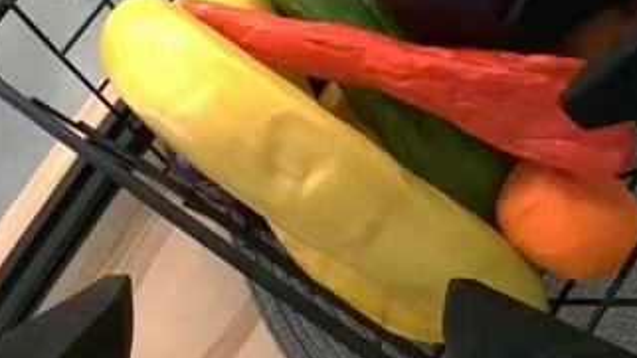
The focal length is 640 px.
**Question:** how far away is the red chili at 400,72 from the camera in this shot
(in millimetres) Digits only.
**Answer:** 194

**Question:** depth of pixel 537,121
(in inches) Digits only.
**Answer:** 7.5

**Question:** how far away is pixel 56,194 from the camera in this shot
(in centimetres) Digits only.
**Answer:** 29.7

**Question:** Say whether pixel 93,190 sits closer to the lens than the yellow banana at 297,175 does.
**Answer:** no

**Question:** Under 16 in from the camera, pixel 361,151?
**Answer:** yes

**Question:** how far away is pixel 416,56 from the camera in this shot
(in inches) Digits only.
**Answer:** 7.6

